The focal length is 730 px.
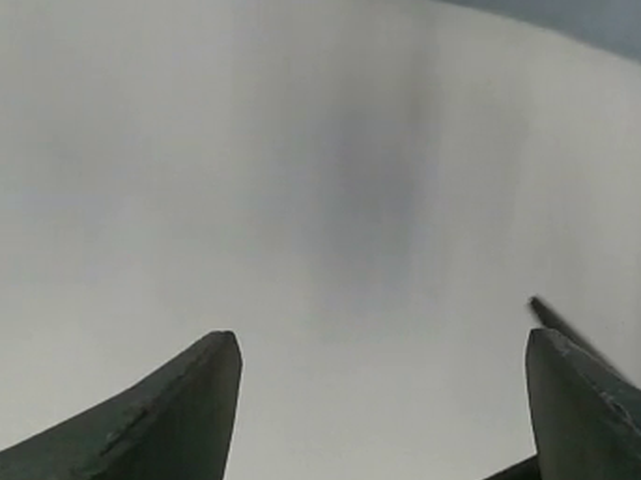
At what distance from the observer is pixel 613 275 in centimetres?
48.3

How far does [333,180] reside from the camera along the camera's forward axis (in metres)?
0.335

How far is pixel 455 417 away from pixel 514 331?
0.211 feet

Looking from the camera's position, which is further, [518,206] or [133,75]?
[518,206]

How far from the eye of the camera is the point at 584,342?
47.3cm

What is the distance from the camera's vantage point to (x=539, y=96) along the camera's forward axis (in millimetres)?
402

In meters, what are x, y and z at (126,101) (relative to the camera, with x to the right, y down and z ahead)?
(-0.071, -0.051, 0.277)

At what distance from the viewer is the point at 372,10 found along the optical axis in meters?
0.332

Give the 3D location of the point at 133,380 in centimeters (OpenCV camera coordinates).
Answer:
(-7.5, 5.6, 29.8)

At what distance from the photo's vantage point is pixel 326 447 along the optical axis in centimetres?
36.3

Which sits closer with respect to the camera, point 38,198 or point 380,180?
point 38,198

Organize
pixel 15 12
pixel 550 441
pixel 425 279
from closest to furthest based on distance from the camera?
pixel 550 441, pixel 15 12, pixel 425 279

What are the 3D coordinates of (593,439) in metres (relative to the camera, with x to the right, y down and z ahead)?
(0.039, 0.028, 0.100)

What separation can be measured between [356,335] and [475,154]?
0.116m

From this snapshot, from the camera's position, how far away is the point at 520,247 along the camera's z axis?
41.9 cm

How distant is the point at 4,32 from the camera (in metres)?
0.252

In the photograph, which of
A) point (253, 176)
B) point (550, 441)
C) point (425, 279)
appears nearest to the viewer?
point (550, 441)

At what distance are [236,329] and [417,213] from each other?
0.363 ft

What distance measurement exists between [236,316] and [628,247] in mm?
301

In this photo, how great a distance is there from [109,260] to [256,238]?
6.3cm

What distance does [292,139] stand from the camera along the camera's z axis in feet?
1.047

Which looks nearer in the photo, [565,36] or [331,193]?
[331,193]

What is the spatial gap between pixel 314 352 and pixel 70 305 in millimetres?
117
